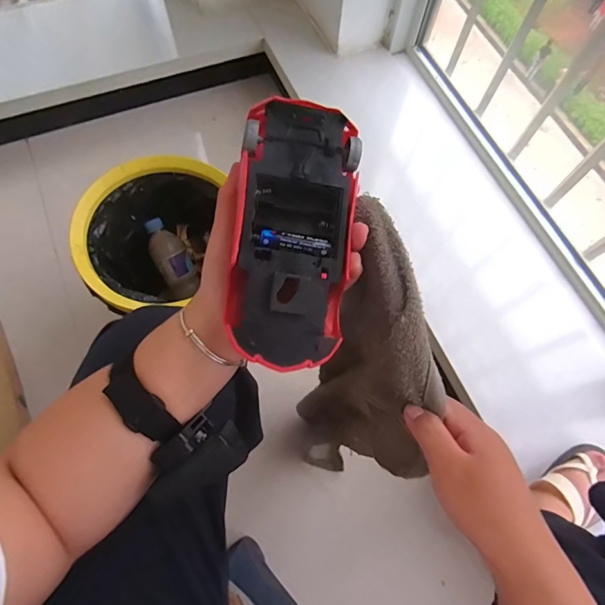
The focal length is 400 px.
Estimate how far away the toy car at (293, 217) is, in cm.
27.1
